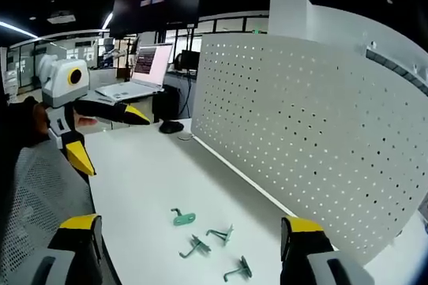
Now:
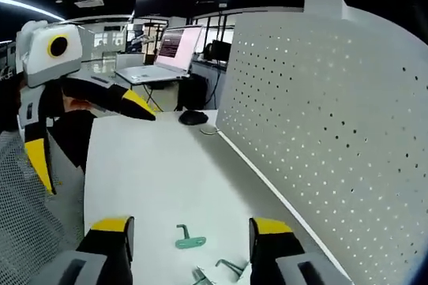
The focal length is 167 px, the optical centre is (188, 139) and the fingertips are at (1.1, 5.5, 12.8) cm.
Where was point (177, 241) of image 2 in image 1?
[173, 220]
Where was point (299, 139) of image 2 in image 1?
[266, 138]
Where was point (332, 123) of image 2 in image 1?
[292, 124]
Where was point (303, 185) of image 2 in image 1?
[274, 175]
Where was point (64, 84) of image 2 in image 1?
[75, 105]
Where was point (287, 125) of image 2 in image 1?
[255, 128]
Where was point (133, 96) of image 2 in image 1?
[133, 110]
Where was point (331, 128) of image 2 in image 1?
[291, 127]
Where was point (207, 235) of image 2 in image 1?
[196, 212]
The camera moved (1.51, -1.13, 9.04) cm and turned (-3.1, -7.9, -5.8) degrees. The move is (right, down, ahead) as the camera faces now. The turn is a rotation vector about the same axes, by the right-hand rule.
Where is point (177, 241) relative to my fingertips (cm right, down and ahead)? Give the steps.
Match in image 1: (173, 220)
Lens distortion: too large to triangulate
Estimated depth ≈ 20.1 cm
Right of the camera ≈ -1.6 cm
Down from the camera ≈ 14.2 cm
From the fingertips = (right, down, depth) - fingertips = (-1.6, 14.2, 20.1) - (1.1, 5.5, 12.8) = (-2.7, 8.7, 7.3) cm
Between the fingers? no
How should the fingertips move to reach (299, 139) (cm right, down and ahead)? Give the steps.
Match in image 1: (266, 138)
Lens distortion: too large to triangulate
Estimated depth ≈ 25.8 cm
Right of the camera ≈ 20.3 cm
Down from the camera ≈ -0.1 cm
From the fingertips = (right, down, depth) - fingertips = (20.3, -0.1, 25.8) - (1.1, 5.5, 12.8) = (19.2, -5.6, 13.0) cm
Between the fingers? no
